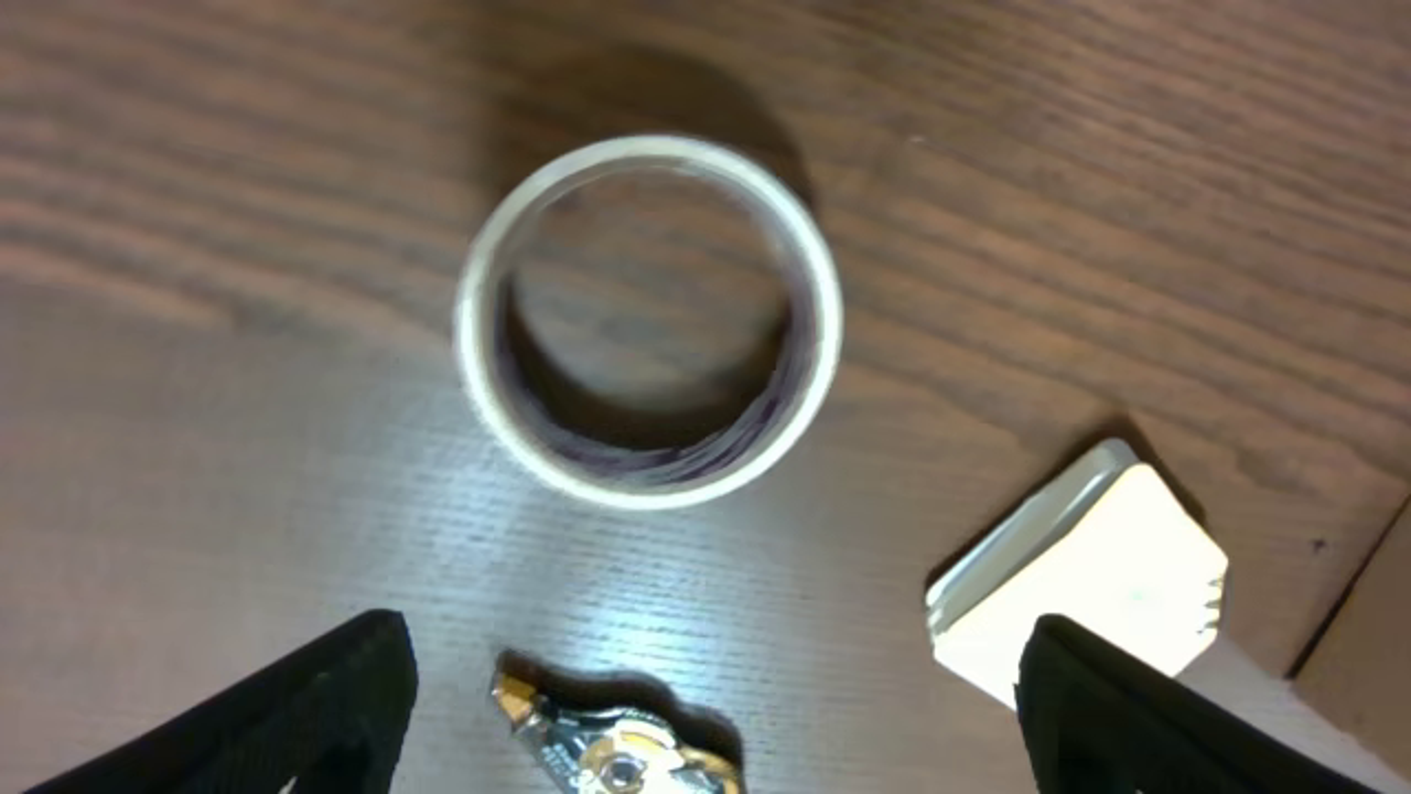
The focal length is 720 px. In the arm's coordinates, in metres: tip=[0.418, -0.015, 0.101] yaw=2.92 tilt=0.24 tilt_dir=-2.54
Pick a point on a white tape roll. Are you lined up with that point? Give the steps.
White tape roll: pixel (609, 475)
Where the gripper would land: (642, 410)
Offset right in the picture ≈ -0.010 m
Offset up in the picture ≈ -0.011 m
Picture right, in the arm's axes = (cos(yaw), sin(yaw)) = (cos(2.92), sin(2.92)) = (-0.976, 0.220)
Picture up, in the arm's axes = (-sin(yaw), cos(yaw)) = (-0.220, -0.976)
Move = offset right × picture right + offset up × picture up = -0.010 × (-0.976, 0.220) + (-0.011) × (-0.220, -0.976) = (0.012, 0.009) m
New position = tip + move = (0.418, -0.015) + (0.012, 0.009) = (0.430, -0.006) m
Length of the move = √(0.012² + 0.009²) = 0.015 m
Lined up (within 0.02 m)? 0.015 < 0.02, so yes
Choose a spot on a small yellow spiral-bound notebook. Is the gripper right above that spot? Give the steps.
Small yellow spiral-bound notebook: pixel (1099, 554)
Where the gripper would land: (642, 410)
Offset right in the picture ≈ 0.135 m
Offset up in the picture ≈ -0.044 m
Picture right, in the arm's axes = (cos(yaw), sin(yaw)) = (cos(2.92), sin(2.92)) = (-0.976, 0.220)
Picture up, in the arm's axes = (-sin(yaw), cos(yaw)) = (-0.220, -0.976)
Move = offset right × picture right + offset up × picture up = 0.135 × (-0.976, 0.220) + (-0.044) × (-0.220, -0.976) = (-0.122, 0.073) m
New position = tip + move = (0.418, -0.015) + (-0.122, 0.073) = (0.296, 0.058) m
Length of the move = √((-0.122)² + 0.073²) = 0.142 m
Lined up (within 0.02 m)? 0.142 ≥ 0.02, so no
